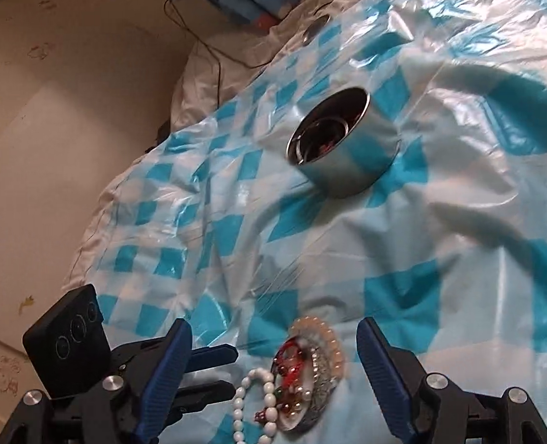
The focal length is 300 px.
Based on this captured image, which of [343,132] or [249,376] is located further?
[343,132]

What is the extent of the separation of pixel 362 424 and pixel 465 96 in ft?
0.703

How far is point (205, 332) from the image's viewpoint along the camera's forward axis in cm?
29.3

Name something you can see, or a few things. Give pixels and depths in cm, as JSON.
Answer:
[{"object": "lid", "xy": [311, 385], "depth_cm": 16.6}]

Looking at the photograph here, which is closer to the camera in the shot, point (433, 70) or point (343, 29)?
point (433, 70)

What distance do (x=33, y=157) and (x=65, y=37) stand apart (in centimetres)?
59.6

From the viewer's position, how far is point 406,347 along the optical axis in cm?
13.2

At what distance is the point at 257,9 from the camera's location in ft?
2.450

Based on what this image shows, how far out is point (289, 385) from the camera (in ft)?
0.579

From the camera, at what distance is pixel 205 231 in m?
0.452

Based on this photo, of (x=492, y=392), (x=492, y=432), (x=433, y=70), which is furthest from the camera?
(x=433, y=70)

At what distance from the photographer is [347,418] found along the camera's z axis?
12.6cm

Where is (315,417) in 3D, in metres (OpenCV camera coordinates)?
(0.025, 0.113, 0.144)

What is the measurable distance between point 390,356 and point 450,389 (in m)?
0.024

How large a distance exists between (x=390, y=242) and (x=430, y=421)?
126 mm

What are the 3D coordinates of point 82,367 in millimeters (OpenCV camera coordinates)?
(-149, 109, 174)

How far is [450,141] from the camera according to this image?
16.2 cm

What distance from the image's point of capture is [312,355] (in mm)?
181
